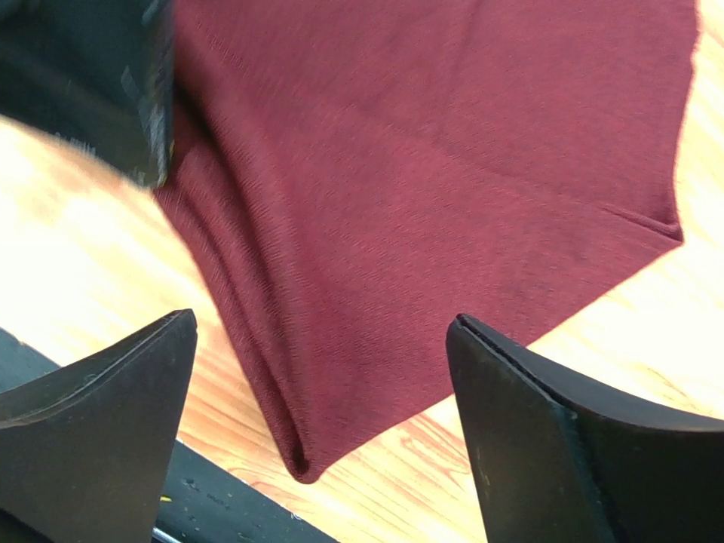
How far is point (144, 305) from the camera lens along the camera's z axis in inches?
7.69

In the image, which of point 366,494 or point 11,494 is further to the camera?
point 366,494

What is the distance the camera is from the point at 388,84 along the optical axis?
241mm

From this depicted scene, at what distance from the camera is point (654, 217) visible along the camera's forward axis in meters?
0.296

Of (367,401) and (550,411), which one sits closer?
(550,411)

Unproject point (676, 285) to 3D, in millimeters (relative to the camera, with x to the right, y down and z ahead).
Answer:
(185, 8, 301)

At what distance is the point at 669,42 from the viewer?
313 mm

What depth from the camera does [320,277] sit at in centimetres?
21.7

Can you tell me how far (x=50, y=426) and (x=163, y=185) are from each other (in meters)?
0.148

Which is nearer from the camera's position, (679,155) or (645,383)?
(645,383)

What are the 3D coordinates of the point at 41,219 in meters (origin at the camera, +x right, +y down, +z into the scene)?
(-0.128, -0.021, 0.184)

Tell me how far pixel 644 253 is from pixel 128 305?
276 millimetres

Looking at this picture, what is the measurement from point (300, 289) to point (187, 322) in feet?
0.245

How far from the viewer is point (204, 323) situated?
0.203 meters

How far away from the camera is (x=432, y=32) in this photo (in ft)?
0.829

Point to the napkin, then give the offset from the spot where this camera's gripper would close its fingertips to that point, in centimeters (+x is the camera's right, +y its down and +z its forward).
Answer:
(434, 170), offset (4.9, -6.7, 9.6)

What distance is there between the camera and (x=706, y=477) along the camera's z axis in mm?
53

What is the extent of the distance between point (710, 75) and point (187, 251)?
34.0 centimetres
